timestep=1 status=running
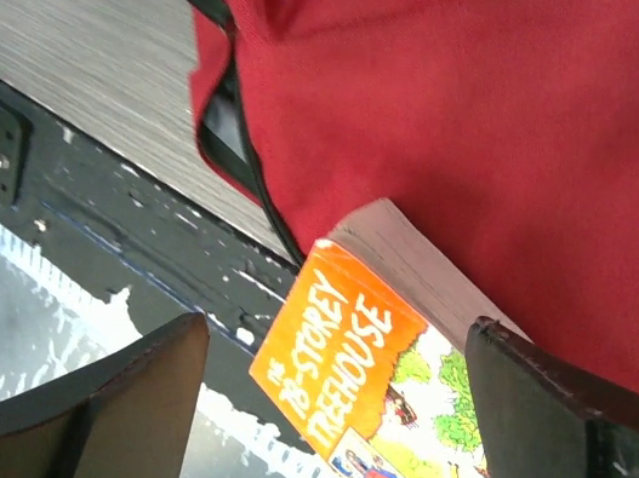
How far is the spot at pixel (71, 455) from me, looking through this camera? 7.8 centimeters
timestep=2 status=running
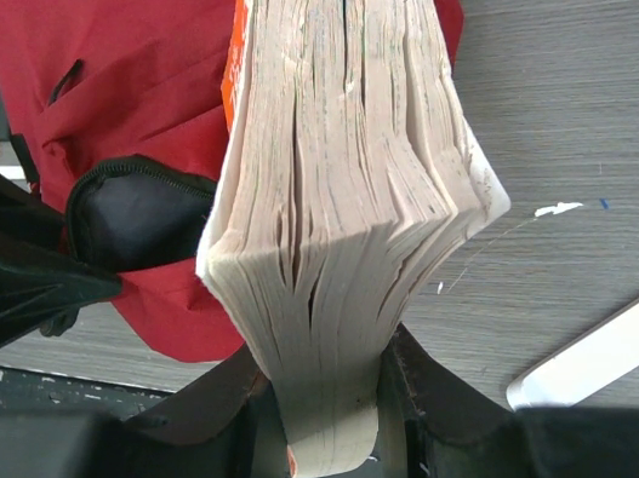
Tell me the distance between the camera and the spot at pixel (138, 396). 42.9 centimeters
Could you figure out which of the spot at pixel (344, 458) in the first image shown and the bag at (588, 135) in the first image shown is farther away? the spot at pixel (344, 458) in the first image shown
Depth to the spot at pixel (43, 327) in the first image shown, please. 41.2 centimeters
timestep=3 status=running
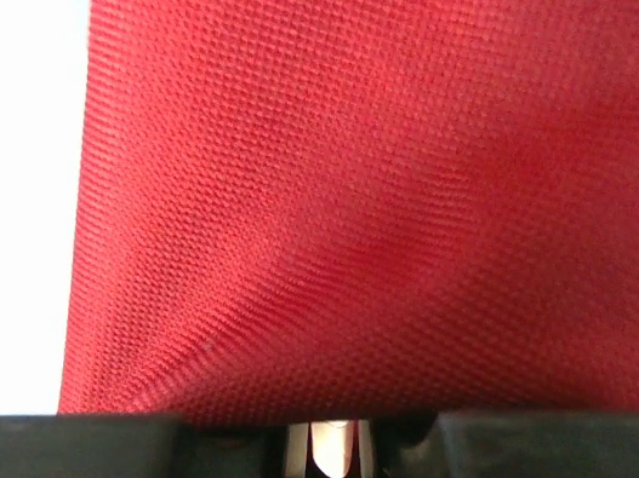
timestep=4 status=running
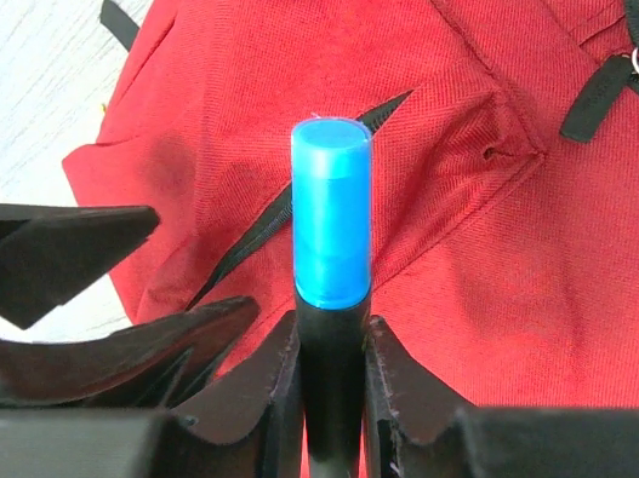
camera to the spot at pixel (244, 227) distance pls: 19.4 centimeters
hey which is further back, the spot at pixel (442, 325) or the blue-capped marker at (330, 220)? the spot at pixel (442, 325)
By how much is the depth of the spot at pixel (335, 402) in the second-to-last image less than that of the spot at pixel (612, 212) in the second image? 24.7 centimeters
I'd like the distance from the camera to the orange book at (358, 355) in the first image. 21.7 centimeters
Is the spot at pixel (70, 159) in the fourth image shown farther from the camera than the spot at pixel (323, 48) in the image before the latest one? yes
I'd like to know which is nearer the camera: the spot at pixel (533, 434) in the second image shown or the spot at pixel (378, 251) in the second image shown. the spot at pixel (533, 434) in the second image shown
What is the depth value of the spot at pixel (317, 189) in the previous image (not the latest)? 7.0 centimeters
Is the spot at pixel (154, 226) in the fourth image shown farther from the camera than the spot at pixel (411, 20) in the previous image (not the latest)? yes
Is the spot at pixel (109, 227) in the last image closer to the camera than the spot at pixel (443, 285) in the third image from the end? yes
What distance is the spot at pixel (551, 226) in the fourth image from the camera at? 17.8 centimeters
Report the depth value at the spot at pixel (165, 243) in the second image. 28.4 centimeters
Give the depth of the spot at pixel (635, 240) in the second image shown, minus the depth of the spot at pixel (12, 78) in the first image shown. -5.8 centimeters
